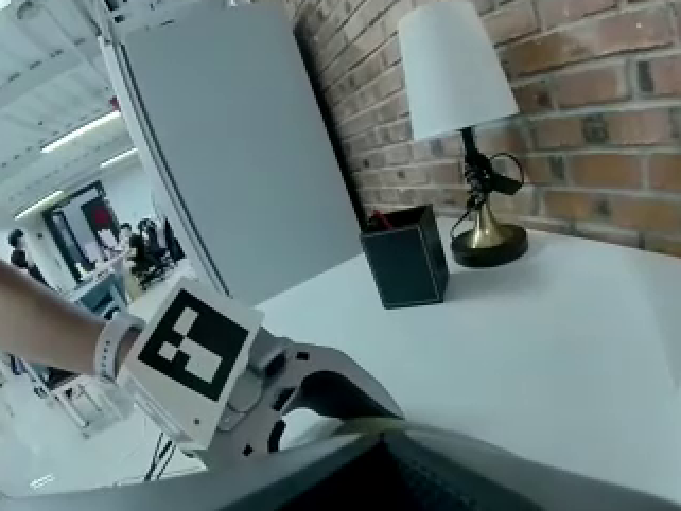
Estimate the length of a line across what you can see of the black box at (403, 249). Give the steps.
True size: about 14.0 cm
Endpoints: (396, 213), (414, 304)
Apparent size = sqrt((414 - 396)^2 + (304 - 213)^2) = 93 px
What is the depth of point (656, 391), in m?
0.212
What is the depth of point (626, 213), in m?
0.396
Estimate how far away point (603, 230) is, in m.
0.441
